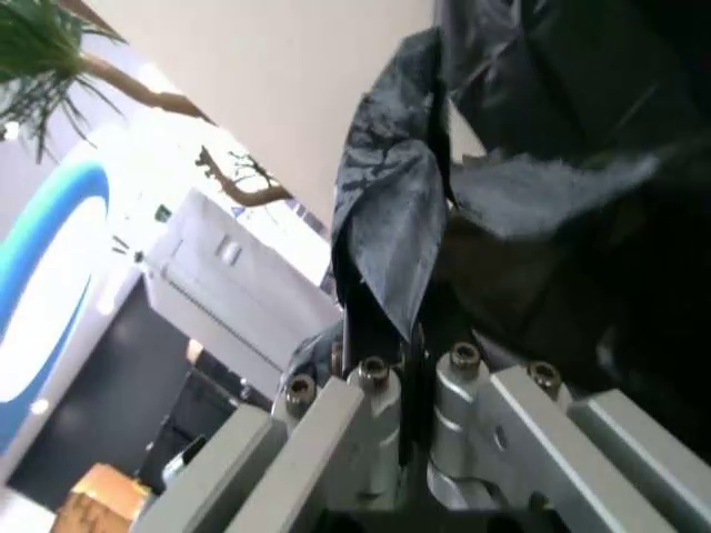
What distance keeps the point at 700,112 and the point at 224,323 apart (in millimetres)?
1319

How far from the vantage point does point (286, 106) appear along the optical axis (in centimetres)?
64.9

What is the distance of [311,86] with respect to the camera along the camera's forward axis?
0.592 metres

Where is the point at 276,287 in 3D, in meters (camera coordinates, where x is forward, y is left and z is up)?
(1.459, 0.298, -0.058)

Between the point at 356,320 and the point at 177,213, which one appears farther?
the point at 177,213

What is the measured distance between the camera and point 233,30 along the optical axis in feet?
1.944

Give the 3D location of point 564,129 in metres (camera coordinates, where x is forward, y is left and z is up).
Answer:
(0.392, -0.235, 0.113)

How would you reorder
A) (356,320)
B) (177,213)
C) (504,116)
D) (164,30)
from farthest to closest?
(177,213) → (164,30) → (504,116) → (356,320)

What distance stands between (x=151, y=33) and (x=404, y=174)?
76.5 centimetres

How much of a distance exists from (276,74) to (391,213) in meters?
0.570

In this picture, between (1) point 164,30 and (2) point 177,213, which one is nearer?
(1) point 164,30

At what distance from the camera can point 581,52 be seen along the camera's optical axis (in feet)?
1.133

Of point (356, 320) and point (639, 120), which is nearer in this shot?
point (356, 320)

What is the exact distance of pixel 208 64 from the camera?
67.4cm

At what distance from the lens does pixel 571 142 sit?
396 millimetres

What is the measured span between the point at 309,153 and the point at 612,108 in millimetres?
491

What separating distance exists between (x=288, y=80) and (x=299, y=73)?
29mm

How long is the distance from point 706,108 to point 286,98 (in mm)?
551

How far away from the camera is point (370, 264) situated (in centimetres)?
11.0

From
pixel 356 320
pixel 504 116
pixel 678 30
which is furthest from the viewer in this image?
pixel 504 116

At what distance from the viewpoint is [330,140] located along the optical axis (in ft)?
2.154

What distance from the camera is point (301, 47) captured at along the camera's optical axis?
554 mm

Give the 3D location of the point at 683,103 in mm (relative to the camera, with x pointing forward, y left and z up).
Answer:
(337, -315, 115)
